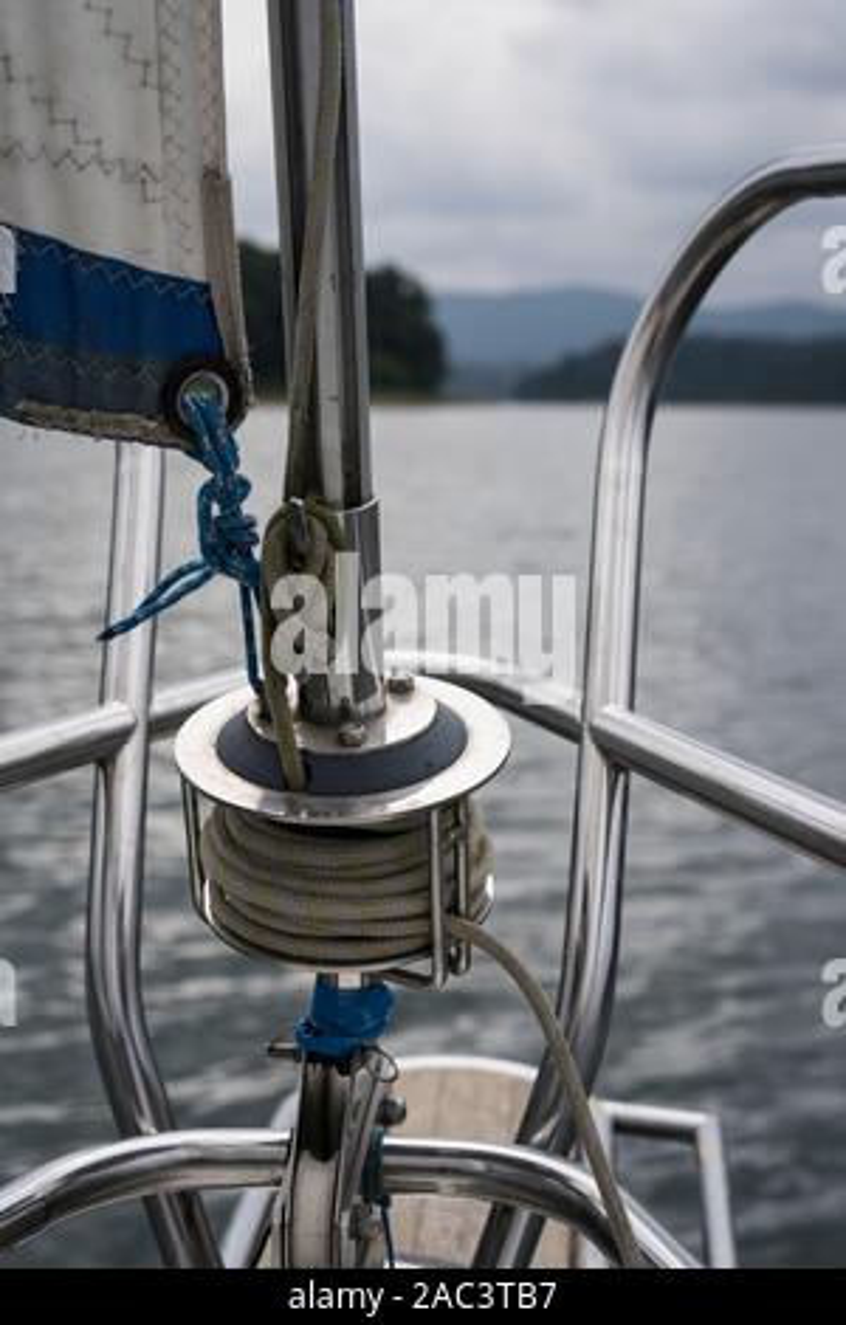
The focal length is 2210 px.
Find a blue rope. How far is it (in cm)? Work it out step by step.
Location: (215, 537)
Endpoints: (218, 401), (255, 689)
Apparent span = sqrt((255 - 218)^2 + (689 - 401)^2) = 290 px
Actual span ≈ 14.3 cm
Depth = focal length * actual span / apparent span = 2210 * 14.3 / 290 = 109.0 cm
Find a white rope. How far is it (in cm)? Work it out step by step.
Location: (331, 886)
Endpoints: (210, 883), (483, 892)
Apparent span = sqrt((483 - 210)^2 + (892 - 883)^2) = 273 px
Actual span ≈ 13.7 cm
Depth = focal length * actual span / apparent span = 2210 * 13.7 / 273 = 110.9 cm
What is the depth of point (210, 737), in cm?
114.3
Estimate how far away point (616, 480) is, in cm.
140.2
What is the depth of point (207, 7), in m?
1.024
